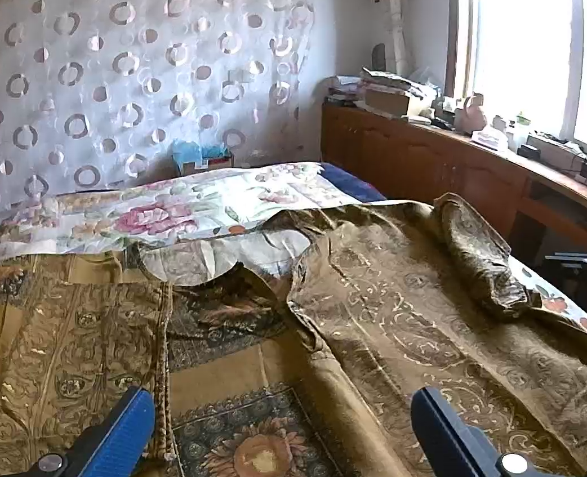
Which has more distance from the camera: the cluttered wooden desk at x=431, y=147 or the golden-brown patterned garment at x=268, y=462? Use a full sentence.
Depth comparison of the golden-brown patterned garment at x=268, y=462 and the cluttered wooden desk at x=431, y=147: the farther is the cluttered wooden desk.

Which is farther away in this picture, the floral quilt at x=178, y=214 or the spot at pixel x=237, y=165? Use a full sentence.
Of the floral quilt at x=178, y=214 and the spot at pixel x=237, y=165, the one with the larger depth is the spot at pixel x=237, y=165.

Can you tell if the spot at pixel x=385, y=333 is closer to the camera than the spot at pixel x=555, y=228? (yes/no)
yes

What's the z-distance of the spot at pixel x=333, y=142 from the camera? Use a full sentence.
Relative to the camera, the spot at pixel x=333, y=142 sits at a depth of 223.6 centimeters.

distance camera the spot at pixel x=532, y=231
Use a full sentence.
The spot at pixel x=532, y=231 sits 132.4 centimeters from the camera.

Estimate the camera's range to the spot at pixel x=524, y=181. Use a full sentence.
In this image, the depth of the spot at pixel x=524, y=181 is roughly 117.5 centimeters.

